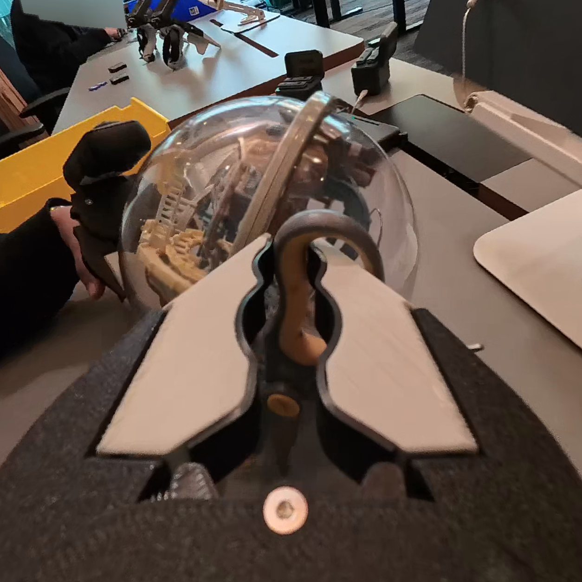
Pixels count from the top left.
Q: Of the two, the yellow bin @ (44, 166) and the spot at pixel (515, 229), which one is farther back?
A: The yellow bin @ (44, 166).
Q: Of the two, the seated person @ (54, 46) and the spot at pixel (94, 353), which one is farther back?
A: The seated person @ (54, 46).
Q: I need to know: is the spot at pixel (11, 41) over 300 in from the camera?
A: No.
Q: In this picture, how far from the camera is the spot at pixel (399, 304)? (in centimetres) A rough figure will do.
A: About 10 cm.
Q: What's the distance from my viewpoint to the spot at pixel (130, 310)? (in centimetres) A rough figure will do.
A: About 43 cm.
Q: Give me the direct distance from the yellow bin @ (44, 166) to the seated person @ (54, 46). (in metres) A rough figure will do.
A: About 1.75 m.
